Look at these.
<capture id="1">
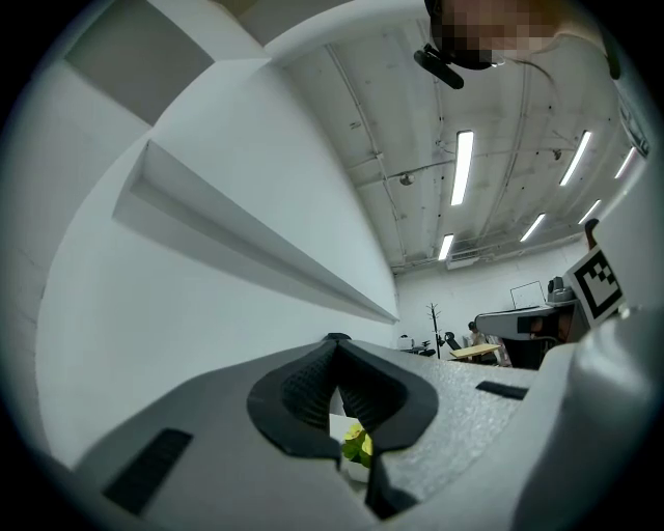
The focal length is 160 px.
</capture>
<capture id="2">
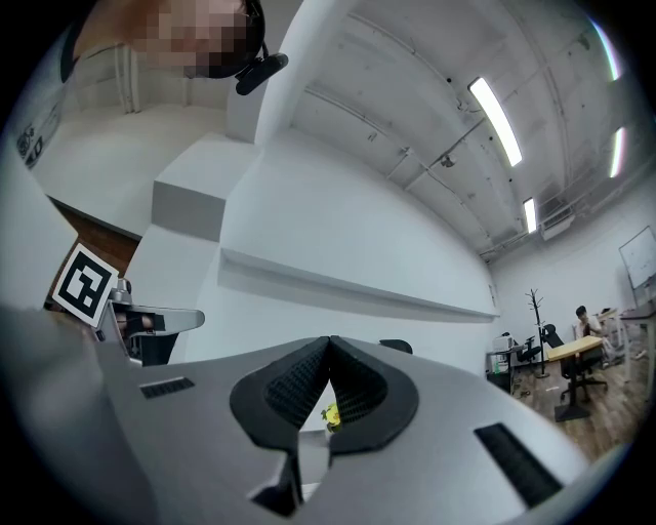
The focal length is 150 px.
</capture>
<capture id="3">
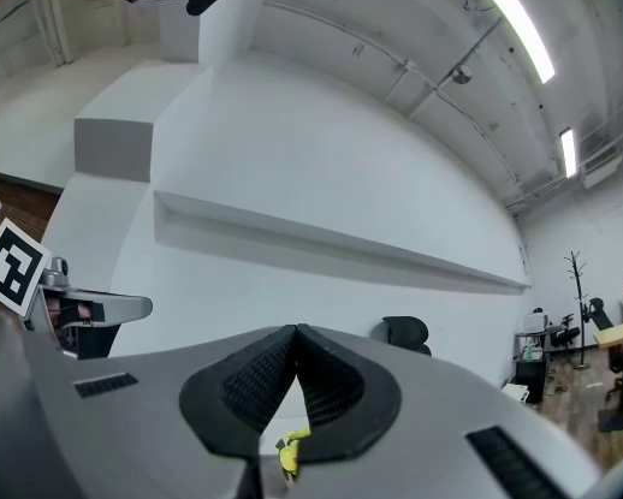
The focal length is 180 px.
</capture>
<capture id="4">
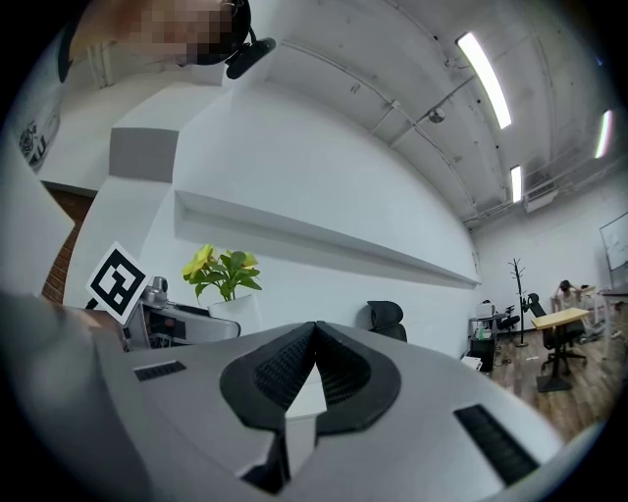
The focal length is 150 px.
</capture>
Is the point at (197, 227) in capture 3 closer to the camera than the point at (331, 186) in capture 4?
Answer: Yes
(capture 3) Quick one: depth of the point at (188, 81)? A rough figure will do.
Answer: About 0.5m
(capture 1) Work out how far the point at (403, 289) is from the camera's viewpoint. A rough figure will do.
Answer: About 5.2m
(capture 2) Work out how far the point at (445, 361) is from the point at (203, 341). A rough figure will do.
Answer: About 2.2m
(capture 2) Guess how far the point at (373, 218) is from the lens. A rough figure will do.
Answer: About 1.3m
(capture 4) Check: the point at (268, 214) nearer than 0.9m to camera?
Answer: Yes
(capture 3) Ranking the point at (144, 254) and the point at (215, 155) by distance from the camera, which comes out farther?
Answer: The point at (215, 155)
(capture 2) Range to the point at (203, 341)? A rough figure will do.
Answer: About 0.6m
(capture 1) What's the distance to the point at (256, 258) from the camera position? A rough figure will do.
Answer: About 0.6m
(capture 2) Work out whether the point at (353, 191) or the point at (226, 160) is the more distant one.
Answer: The point at (353, 191)
